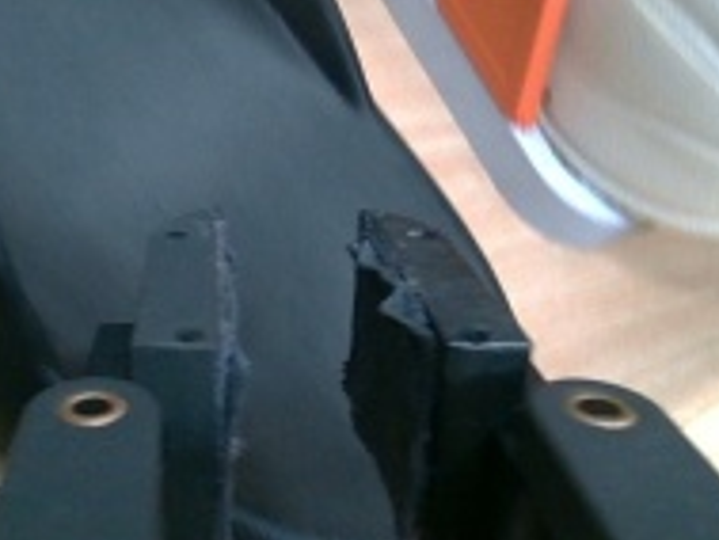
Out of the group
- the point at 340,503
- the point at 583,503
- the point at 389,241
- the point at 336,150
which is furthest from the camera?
the point at 336,150

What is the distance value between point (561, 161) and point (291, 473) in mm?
116

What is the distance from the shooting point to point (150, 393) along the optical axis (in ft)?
0.238

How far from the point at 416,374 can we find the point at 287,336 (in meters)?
0.064

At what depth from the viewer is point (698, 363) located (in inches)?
8.58

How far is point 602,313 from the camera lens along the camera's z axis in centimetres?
20.8

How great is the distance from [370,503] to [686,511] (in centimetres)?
6.9

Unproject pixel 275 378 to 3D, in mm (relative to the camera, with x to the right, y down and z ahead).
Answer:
(-14, 18, 136)

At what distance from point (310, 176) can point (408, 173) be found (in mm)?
28

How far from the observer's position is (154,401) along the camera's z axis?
0.071 meters

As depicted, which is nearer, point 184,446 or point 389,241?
point 184,446

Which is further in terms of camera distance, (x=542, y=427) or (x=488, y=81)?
(x=488, y=81)

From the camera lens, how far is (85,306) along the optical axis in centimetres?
11.9

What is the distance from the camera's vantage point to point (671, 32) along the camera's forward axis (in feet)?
0.594

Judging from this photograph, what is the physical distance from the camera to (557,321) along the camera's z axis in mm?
199

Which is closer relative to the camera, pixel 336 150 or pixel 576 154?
pixel 336 150

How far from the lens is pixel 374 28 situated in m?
0.212

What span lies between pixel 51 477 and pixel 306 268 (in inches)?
4.01

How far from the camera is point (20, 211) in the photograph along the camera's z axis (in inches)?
4.89

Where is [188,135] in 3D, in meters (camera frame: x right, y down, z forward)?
(-0.034, -0.026, 0.158)

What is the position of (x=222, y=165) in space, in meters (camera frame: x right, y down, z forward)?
(-0.027, -0.021, 0.160)

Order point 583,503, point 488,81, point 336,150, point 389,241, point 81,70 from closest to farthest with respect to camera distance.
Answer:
point 583,503, point 389,241, point 81,70, point 336,150, point 488,81

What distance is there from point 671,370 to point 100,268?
14.4 cm
